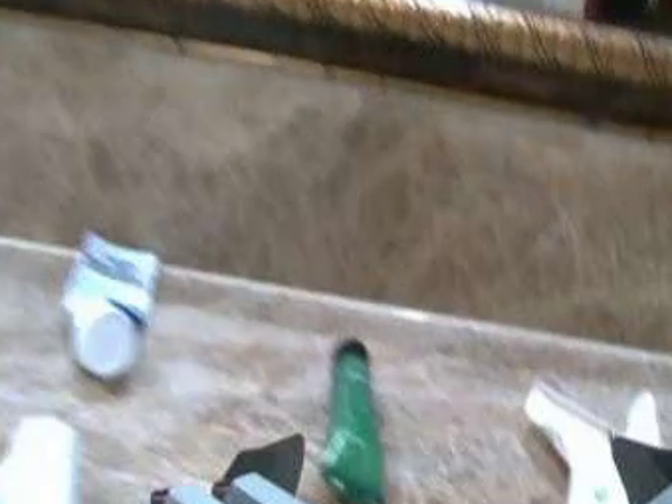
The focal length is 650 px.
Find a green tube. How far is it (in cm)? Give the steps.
Position in the image: (351, 429)
Opposite edges: (325, 428), (382, 424)
Size in the image = sqrt((382 - 325)^2 + (428 - 424)^2) = 57 px
Real size: about 3.0 cm
Depth = focal length * real size / size in the image = 650 * 3.0 / 57 = 34.2 cm
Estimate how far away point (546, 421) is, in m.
0.39
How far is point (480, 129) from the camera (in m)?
0.46
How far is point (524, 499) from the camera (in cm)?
34.0
